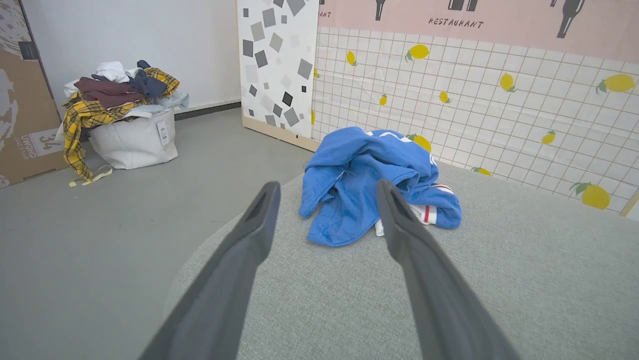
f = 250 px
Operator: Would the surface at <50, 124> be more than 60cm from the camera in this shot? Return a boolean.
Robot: True
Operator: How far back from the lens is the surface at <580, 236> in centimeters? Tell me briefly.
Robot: I'd say 32.1cm.
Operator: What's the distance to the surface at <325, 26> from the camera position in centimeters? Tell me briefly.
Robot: It's 106.3cm away.
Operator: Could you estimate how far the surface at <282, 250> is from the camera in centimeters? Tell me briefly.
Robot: Close to 29.2cm.
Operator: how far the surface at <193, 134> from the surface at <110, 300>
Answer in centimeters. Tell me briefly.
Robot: 113.2cm
